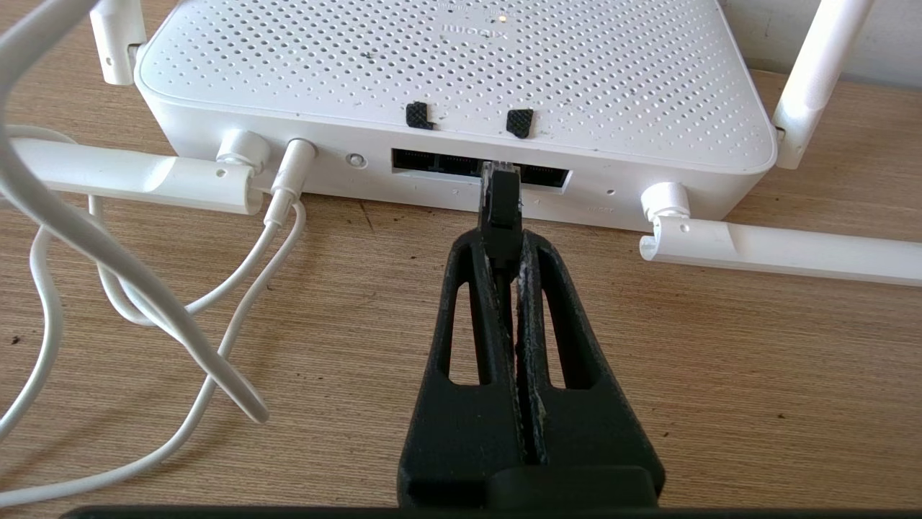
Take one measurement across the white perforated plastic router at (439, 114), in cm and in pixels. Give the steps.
True span ≈ 19.1 cm
Endpoints: (155, 114), (766, 114)
Apparent span = 766 - 155 = 611 px
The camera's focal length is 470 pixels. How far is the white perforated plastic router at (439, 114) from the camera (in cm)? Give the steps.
Distance = focal length · true span / apparent span = 470 · 19.1 / 611 = 14.7 cm
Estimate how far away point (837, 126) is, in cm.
20.9
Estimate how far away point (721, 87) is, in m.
0.156
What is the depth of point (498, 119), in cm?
13.8
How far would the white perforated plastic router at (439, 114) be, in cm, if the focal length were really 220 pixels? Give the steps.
Distance = focal length · true span / apparent span = 220 · 19.1 / 611 = 6.9 cm
